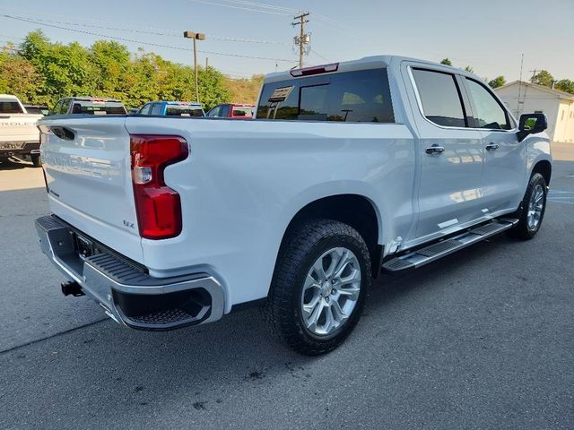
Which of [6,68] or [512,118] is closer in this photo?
[512,118]

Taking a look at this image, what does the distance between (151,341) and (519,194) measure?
4297 millimetres

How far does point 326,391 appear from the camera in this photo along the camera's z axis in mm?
2387

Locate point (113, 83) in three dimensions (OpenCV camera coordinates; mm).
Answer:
(-11041, -8359, 26125)

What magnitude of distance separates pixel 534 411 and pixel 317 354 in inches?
48.6

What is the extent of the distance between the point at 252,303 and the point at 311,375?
2.15 ft

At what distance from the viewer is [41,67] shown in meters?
22.1

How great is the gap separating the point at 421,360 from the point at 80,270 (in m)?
2.23

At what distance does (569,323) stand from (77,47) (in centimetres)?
2754

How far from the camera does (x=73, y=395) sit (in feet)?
7.63

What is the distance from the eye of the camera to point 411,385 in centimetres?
243

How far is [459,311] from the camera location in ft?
11.1

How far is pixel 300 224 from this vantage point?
8.52ft

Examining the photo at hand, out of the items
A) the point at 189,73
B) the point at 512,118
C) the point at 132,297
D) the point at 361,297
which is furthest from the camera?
the point at 189,73

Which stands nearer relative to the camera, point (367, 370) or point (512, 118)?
point (367, 370)

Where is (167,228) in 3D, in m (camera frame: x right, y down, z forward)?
(-0.56, 0.06, 1.92)

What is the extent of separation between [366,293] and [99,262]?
174 centimetres

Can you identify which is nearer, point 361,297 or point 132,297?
point 132,297

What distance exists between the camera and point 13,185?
8.88m

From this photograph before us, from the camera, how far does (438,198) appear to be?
3441 mm

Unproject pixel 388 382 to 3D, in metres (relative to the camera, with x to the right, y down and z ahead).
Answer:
(0.61, 1.00, 2.45)

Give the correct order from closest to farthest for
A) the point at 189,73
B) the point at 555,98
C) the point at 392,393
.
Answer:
the point at 392,393, the point at 189,73, the point at 555,98

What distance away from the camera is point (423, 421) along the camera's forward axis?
214 centimetres
